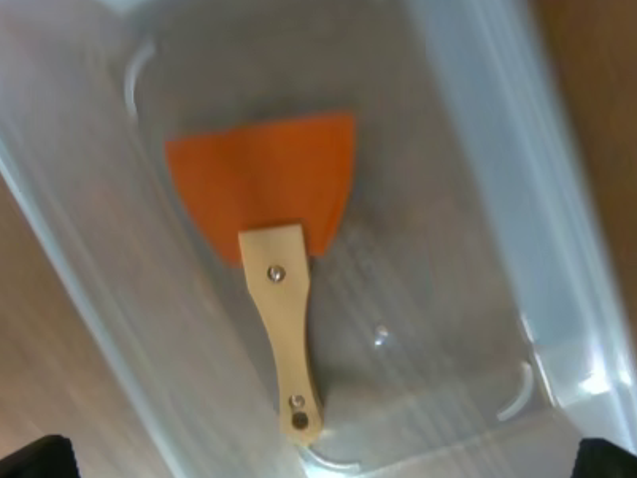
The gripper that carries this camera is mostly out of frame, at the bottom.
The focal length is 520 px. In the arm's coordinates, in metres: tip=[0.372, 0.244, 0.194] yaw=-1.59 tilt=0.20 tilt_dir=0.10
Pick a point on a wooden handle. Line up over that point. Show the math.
Wooden handle: at (272, 248)
Going straight down, the gripper lands at: (329, 251)
Offset right in the image ≈ -0.029 m
Offset up in the image ≈ 0.006 m
Image right, in the arm's axes = (cos(yaw), sin(yaw)) = (cos(-1.59), sin(-1.59)) = (-0.019, -1.000)
Image up, in the arm's axes = (-sin(yaw), cos(yaw)) = (1.000, -0.019)
Move = offset right × image right + offset up × image up = -0.029 × (-0.019, -1.000) + 0.006 × (1.000, -0.019) = (0.007, 0.029) m
Goal = tip + move = (0.372, 0.244) + (0.007, 0.029) = (0.379, 0.273) m
Distance to move = √(0.007² + 0.029²) = 0.030 m
Already lined up (within 0.02 m)? 0.030 ≥ 0.02, so no
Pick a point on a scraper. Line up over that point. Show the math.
Scraper: at (262, 173)
Going straight down, the gripper lands at: (329, 251)
Offset right in the image ≈ -0.035 m
Offset up in the image ≈ 0.044 m
Image right, in the arm's axes = (cos(yaw), sin(yaw)) = (cos(-1.59), sin(-1.59)) = (-0.019, -1.000)
Image up, in the arm's axes = (-sin(yaw), cos(yaw)) = (1.000, -0.019)
Move = offset right × image right + offset up × image up = -0.035 × (-0.019, -1.000) + 0.044 × (1.000, -0.019) = (0.045, 0.034) m
Goal = tip + move = (0.372, 0.244) + (0.045, 0.034) = (0.417, 0.278) m
Distance to move = √(0.045² + 0.034²) = 0.056 m
Already lined up (within 0.02 m)? 0.056 ≥ 0.02, so no
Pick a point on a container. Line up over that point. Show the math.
Container: at (474, 359)
Going straight down, the gripper lands at: (329, 251)
Offset right in the image ≈ 0.086 m
Offset up in the image ≈ -0.062 m
Image right, in the arm's axes = (cos(yaw), sin(yaw)) = (cos(-1.59), sin(-1.59)) = (-0.019, -1.000)
Image up, in the arm's axes = (-sin(yaw), cos(yaw)) = (1.000, -0.019)
Move = offset right × image right + offset up × image up = 0.086 × (-0.019, -1.000) + (-0.062) × (1.000, -0.019) = (-0.064, -0.085) m
Goal = tip + move = (0.372, 0.244) + (-0.064, -0.085) = (0.308, 0.159) m
Distance to move = √((-0.064)² + (-0.085)²) = 0.106 m
Already lined up (within 0.02 m)? 0.106 ≥ 0.02, so no
